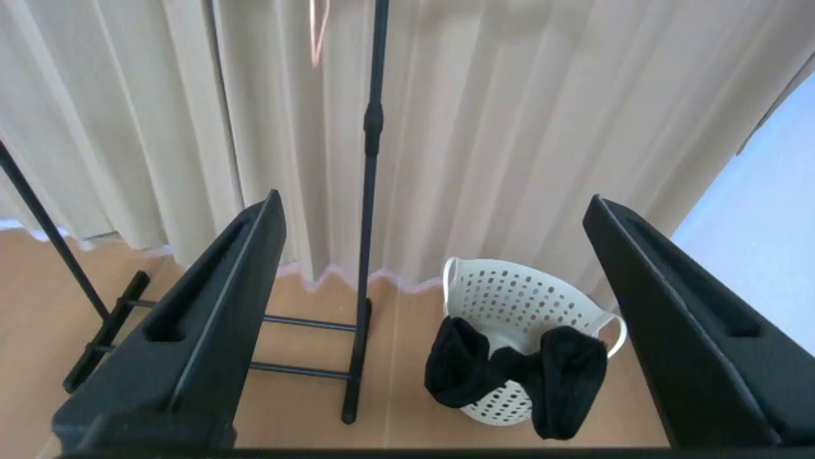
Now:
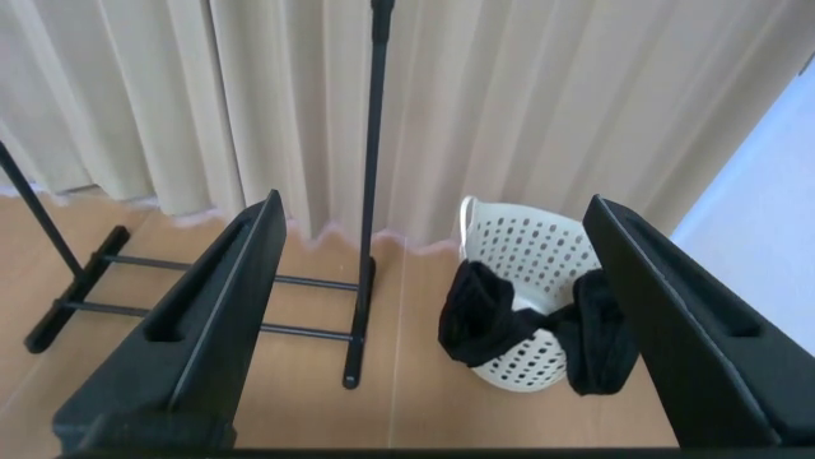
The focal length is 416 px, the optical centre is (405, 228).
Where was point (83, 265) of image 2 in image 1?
[110, 310]
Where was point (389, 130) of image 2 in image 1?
[382, 191]
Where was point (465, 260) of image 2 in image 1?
[447, 316]
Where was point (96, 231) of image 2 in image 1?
[119, 276]
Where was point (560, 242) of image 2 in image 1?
[535, 291]
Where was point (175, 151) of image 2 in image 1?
[191, 207]
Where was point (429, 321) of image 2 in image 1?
[418, 364]
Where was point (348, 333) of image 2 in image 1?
[346, 372]
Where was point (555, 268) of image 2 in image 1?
[532, 312]
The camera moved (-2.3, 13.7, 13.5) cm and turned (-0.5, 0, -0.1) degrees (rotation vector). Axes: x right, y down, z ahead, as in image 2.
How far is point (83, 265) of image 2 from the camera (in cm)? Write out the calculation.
Same point in image 1: (110, 310)
Lens distortion: small
Without the rotation = (110, 310) rotated by (0.5, 0, 0.1) degrees = (110, 306)
Parallax in y = 306 - 265 = 41 px
Pixels from centre = 306 - 228 = 78 px
Depth = (focal length * move down - pixels from centre * move ahead) / parallax = (416 * 13.7 - 78 * 13.5) / 41 = (5699.2 - 1053) / 41 = 4646.2 / 41 = 113.3 cm
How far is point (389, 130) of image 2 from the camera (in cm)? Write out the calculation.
Same point in image 1: (382, 191)
Lens distortion: small
Without the rotation = (382, 191) rotated by (0.5, 0, 0.1) degrees = (382, 187)
Parallax in y = 187 - 130 = 57 px
Pixels from centre = 187 - 228 = -41 px
Depth = (focal length * move down - pixels from centre * move ahead) / parallax = (416 * 13.7 - (-41) * 13.5) / 57 = (5699.2 - (-553.5)) / 57 = 6252.7 / 57 = 109.7 cm
